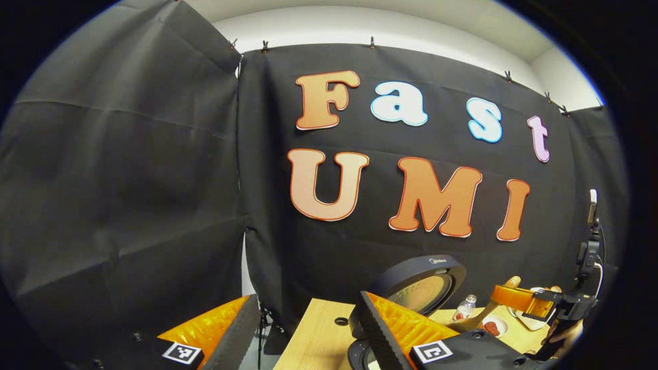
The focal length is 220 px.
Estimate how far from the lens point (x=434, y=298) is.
36.1 cm.
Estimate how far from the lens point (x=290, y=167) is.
90.3 cm.
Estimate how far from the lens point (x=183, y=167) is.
57.1 cm.
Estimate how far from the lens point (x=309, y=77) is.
88.4 cm.
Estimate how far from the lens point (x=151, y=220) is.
42.1 cm.
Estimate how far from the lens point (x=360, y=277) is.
81.8 cm.
